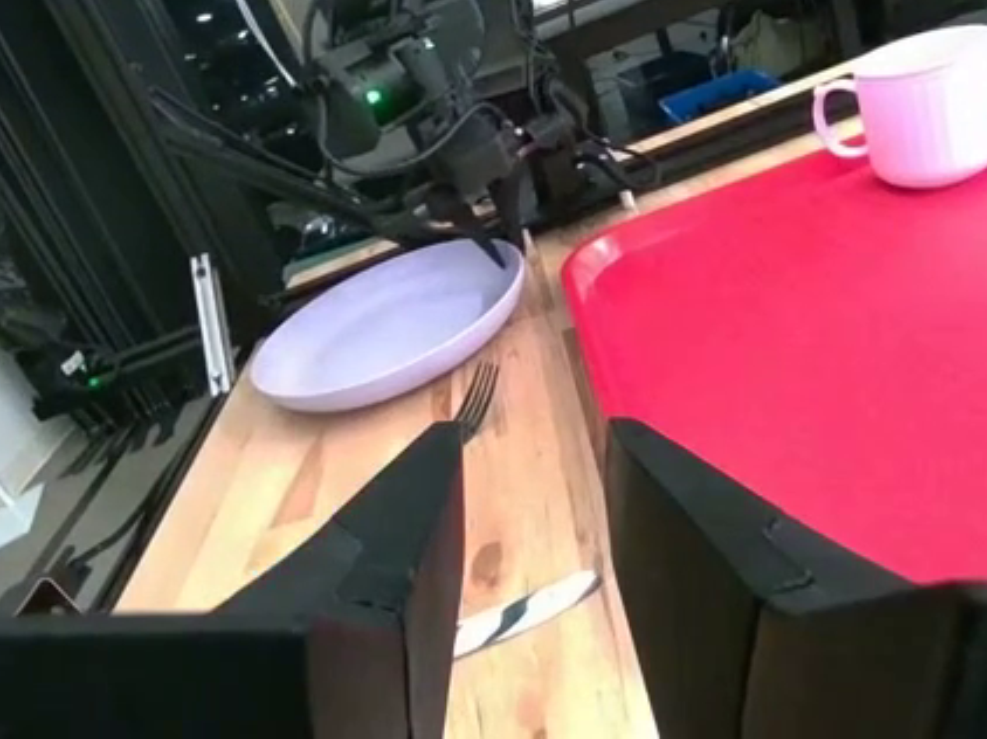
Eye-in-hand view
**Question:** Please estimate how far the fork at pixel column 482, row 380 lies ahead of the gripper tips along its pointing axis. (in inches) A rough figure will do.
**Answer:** roughly 15 inches

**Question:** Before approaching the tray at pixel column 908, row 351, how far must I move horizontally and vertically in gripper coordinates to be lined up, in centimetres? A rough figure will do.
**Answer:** 23 centimetres right, then 10 centimetres down

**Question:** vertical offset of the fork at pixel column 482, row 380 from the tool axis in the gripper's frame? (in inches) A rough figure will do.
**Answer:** 7 inches down

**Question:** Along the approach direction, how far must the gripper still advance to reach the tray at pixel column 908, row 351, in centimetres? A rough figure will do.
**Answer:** roughly 27 centimetres

